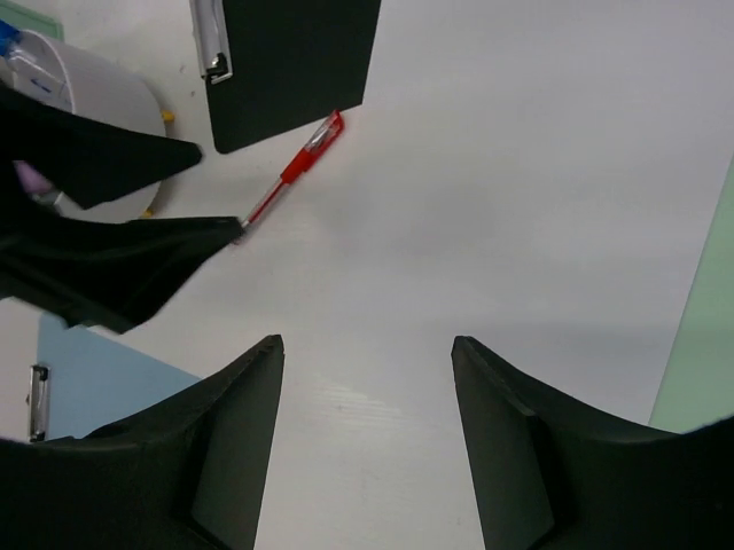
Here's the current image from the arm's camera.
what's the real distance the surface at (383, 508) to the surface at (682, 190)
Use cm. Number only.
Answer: 28.1
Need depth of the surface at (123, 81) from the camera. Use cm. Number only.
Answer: 35.7
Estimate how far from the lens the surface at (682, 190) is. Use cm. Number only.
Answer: 23.5
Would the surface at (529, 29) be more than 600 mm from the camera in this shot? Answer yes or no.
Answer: no
